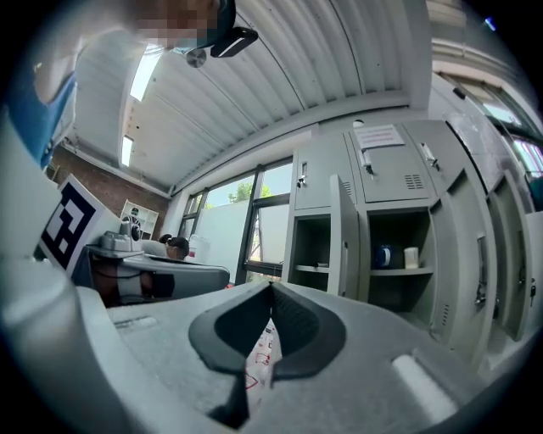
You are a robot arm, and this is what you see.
What's the camera-distance offset of the blue cup seen at (383, 257) beyond the open locker door seen at (344, 242), in inches? Number only.
Answer:
5.6
What's the camera-distance offset of point (220, 239) beyond point (249, 321), in inches? Number only.
Answer:
81.2
Seen from the camera, which is farther off, point (244, 238) or point (241, 317)?
Answer:
point (244, 238)
Point (300, 256) or point (196, 116), farther from camera?
Answer:
point (196, 116)
